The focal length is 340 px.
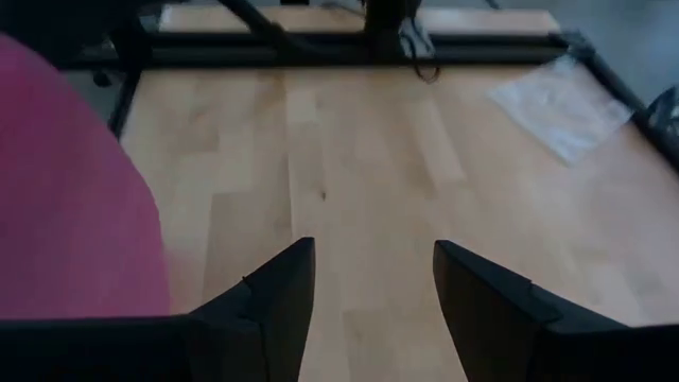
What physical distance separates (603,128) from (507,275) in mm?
555

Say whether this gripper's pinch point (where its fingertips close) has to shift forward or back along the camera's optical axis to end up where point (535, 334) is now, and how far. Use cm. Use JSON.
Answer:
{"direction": "back", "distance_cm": 5.0}

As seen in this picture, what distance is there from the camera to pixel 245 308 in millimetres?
63

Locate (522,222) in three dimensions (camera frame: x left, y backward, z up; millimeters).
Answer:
(-209, -399, -34)

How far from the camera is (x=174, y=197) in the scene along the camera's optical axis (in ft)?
1.252

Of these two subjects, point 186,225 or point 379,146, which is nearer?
point 186,225

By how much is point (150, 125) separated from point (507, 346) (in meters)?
0.482

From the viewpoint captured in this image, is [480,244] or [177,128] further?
[177,128]

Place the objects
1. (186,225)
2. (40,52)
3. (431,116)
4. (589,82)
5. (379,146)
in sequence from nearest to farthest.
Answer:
1. (40,52)
2. (186,225)
3. (379,146)
4. (431,116)
5. (589,82)

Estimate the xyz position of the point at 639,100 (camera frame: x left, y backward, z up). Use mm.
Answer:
(-457, -527, 143)

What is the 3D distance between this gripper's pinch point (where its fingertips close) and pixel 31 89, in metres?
0.164

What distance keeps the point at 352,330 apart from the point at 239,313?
0.906 feet

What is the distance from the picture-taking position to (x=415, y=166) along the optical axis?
17.18 inches

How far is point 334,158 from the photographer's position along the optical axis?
17.04 inches

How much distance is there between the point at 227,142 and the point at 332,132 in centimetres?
13.5

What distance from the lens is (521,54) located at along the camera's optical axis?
1.905 ft

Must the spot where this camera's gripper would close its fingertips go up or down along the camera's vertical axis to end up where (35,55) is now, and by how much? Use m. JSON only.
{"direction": "up", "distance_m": 0.080}

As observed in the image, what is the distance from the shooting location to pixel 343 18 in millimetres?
620

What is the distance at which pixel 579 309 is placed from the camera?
0.064m

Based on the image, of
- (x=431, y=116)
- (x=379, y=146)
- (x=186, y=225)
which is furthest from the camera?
(x=431, y=116)

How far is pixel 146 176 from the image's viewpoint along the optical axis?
395 mm

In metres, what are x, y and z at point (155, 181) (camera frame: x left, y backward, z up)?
(0.214, -0.392, 0.013)

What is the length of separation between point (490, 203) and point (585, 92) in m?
0.304

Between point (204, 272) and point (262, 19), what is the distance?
345 mm

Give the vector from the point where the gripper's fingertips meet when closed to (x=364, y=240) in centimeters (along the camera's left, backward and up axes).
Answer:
(-1.3, -26.0, -3.2)

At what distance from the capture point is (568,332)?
0.054 metres
